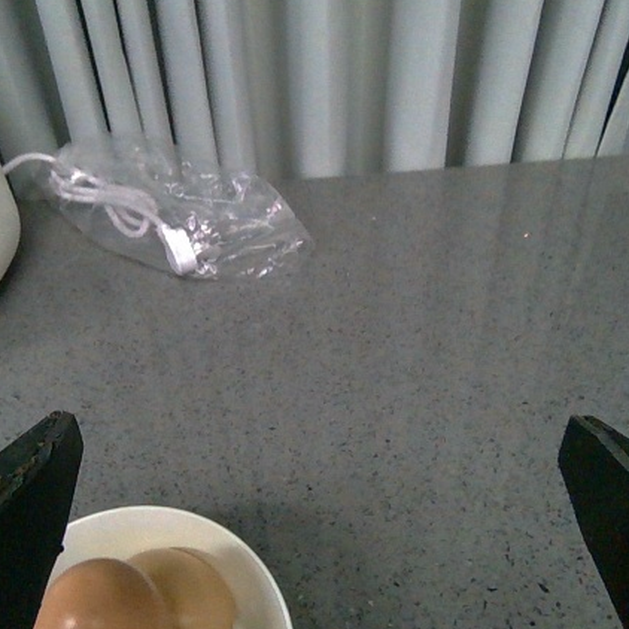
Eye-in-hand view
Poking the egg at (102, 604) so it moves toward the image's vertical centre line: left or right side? left
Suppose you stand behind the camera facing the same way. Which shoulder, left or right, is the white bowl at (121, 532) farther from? right
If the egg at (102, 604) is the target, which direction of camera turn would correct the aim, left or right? left
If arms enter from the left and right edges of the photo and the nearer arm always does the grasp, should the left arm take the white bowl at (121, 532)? yes
